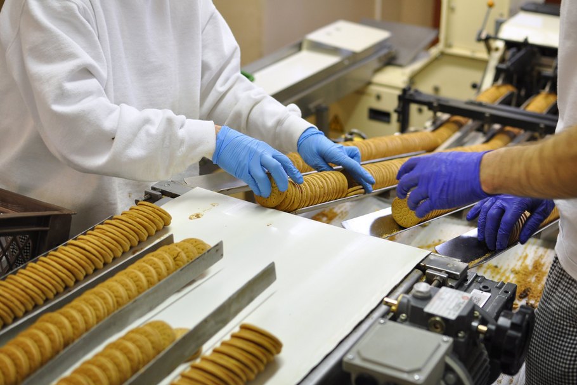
Between pixel (x=152, y=99) and the single round biscuit at (x=47, y=275), the one more in the foreground is the single round biscuit at (x=47, y=275).
Subtracting the depth of the yellow biscuit at (x=58, y=271) from that of pixel (x=342, y=173) gives 1.3 feet.
As far as I can tell, the blue latex glove at (x=440, y=181) is 5.1 feet from the camera.
The depth of pixel (x=427, y=233) is 6.4 feet.
